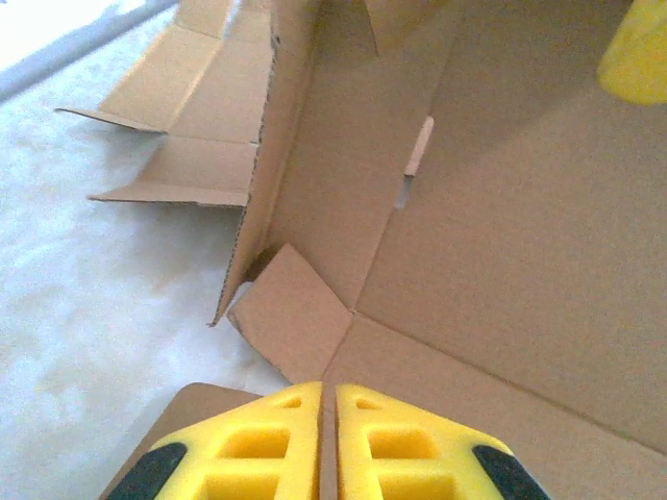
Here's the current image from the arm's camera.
The surface at [294, 452] appears at a camera distance of 0.062 meters.
From the look of it, the surface at [278, 447] is 0.071 meters from the camera.
The surface at [294, 452] and the surface at [342, 32] sit about 0.151 meters from each other.
When the surface at [361, 265] and the surface at [437, 129] are compared by distance to the camera, the closer is the surface at [437, 129].
The segment joining the surface at [361, 265] and the surface at [17, 343] has a length of 0.157 meters.
